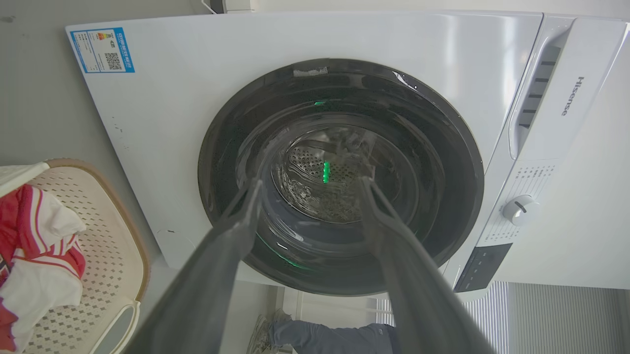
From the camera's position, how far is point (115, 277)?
1.420 feet

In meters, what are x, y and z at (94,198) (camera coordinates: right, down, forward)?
(-0.341, 0.046, 0.361)

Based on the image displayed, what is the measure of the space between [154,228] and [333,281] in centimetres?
46.3

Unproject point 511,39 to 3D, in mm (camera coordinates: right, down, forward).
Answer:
(251, -166, 293)

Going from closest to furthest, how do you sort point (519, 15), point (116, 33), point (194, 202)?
point (519, 15) → point (116, 33) → point (194, 202)

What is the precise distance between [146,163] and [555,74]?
713mm

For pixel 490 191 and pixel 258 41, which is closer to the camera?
pixel 258 41

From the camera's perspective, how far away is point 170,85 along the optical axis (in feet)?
1.302

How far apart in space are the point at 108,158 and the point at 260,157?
34.7 centimetres

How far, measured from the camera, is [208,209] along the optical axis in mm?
471

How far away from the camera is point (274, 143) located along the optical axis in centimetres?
42.4

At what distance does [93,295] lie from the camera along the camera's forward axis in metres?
0.413

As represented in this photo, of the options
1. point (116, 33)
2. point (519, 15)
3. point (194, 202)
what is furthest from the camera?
point (194, 202)

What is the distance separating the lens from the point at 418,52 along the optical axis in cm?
31.4

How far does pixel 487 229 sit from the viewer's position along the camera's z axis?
0.456 m

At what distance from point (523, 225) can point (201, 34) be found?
66.1 cm

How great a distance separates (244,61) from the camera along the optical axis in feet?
1.171

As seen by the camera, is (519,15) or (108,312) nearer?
(519,15)

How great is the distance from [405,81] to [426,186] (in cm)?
18.4

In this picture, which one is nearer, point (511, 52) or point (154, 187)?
point (511, 52)

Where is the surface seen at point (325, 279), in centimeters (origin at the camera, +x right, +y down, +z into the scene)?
(2.6, 24.3, 52.9)

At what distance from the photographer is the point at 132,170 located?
1.681 feet

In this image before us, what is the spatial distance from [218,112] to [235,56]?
3.44 inches
